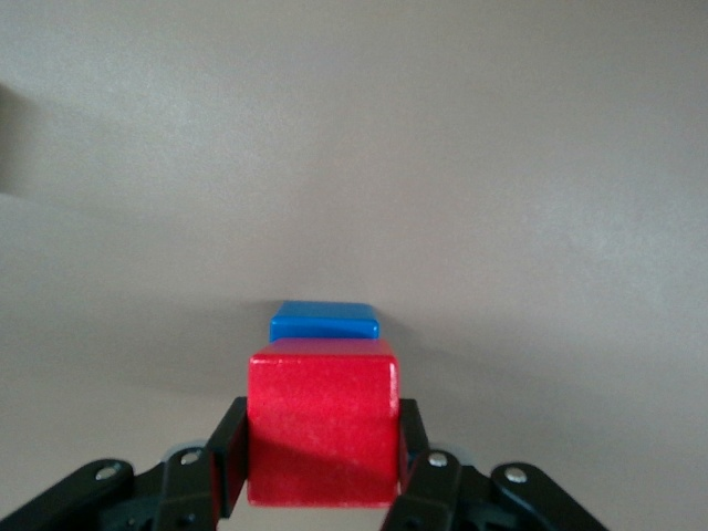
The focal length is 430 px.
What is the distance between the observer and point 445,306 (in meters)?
0.24

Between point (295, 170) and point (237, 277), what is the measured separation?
0.220 feet

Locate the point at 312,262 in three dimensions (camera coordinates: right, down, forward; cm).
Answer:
(-2.5, -0.3, 23.9)

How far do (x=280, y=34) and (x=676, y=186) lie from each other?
24.0cm

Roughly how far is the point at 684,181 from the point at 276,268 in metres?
0.24

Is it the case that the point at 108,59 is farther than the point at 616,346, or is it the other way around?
the point at 616,346

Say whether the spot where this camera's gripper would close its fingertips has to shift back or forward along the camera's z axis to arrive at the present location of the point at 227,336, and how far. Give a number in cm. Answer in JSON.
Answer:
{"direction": "forward", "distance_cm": 7.6}

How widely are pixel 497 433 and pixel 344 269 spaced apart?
134 millimetres

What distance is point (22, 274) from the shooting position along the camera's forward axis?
23.1 cm

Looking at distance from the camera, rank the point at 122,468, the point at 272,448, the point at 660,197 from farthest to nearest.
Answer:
the point at 660,197, the point at 272,448, the point at 122,468

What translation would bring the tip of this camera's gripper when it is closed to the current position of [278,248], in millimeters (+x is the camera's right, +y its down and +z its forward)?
(-33, -70, 73)

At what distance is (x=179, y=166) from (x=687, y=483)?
1.168 feet

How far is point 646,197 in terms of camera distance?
246 mm

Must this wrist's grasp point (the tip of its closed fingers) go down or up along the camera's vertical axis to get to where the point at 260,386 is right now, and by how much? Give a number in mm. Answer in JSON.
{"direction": "up", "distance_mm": 19}

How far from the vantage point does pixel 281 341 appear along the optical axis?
0.595 ft

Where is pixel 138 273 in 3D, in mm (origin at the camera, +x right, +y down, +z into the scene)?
(-120, 4, 235)

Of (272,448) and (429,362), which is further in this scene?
(429,362)

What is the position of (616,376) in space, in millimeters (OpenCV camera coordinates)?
(156, 66, 254)

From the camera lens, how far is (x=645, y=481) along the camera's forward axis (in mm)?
261

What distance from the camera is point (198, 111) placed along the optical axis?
0.23m

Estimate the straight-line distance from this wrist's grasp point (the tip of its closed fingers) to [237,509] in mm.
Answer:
133

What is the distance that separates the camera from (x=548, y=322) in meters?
0.25

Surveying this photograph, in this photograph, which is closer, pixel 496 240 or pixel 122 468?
pixel 122 468

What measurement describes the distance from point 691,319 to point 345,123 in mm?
235

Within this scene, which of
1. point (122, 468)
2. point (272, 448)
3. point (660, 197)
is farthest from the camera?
point (660, 197)

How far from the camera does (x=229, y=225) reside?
23.5 cm

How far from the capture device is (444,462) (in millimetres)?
114
